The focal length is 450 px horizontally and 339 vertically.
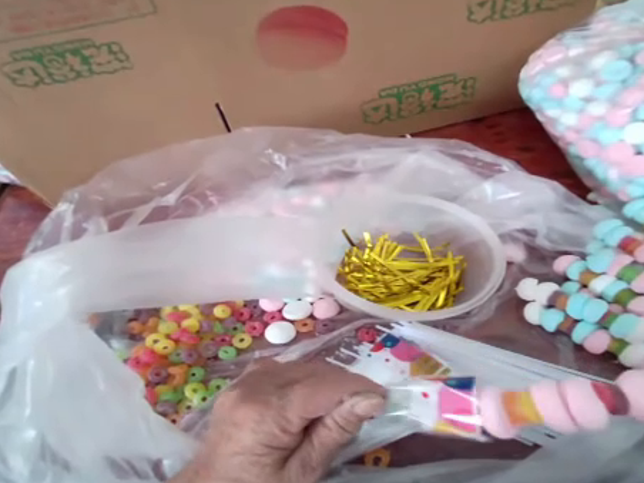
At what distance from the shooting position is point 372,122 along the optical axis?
1.887ft

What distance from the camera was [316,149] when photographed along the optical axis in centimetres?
43.1

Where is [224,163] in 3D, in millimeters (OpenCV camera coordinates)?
(-95, -101, 442)

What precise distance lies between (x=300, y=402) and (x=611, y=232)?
338 millimetres

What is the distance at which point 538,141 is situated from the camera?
1.945ft

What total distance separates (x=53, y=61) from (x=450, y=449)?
54.4 cm

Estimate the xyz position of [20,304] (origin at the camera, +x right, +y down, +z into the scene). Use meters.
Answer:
(-0.159, 0.044, 0.247)

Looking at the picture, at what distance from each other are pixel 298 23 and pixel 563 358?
47.4 cm

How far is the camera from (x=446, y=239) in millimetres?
452

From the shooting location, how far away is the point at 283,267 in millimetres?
444

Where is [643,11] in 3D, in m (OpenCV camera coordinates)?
(0.367, -0.348, 0.489)

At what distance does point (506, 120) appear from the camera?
62.3 centimetres

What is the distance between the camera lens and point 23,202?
2.058 ft

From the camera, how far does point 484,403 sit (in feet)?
0.69

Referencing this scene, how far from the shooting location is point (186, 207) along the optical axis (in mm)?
425
